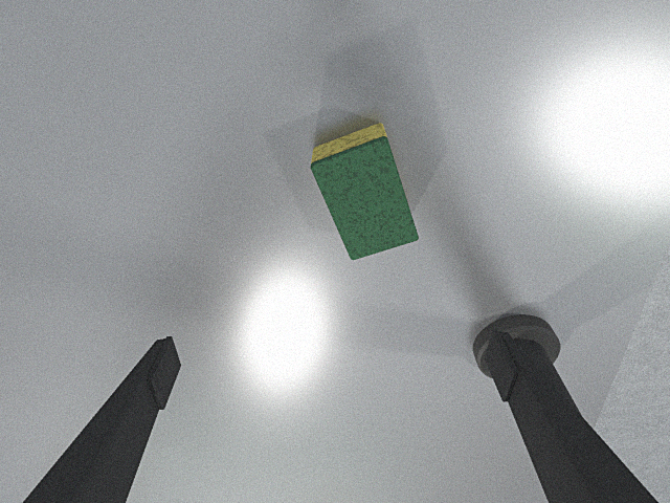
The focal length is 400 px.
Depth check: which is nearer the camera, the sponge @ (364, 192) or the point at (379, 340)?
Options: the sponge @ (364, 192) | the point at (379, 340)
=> the sponge @ (364, 192)
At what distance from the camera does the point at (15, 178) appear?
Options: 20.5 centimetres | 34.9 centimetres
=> 34.9 centimetres
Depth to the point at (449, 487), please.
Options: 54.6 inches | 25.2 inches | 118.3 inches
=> 25.2 inches
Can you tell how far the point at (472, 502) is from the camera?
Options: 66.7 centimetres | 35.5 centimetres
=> 66.7 centimetres
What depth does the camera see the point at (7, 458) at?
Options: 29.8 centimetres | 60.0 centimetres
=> 60.0 centimetres
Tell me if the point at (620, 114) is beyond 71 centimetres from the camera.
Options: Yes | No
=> No
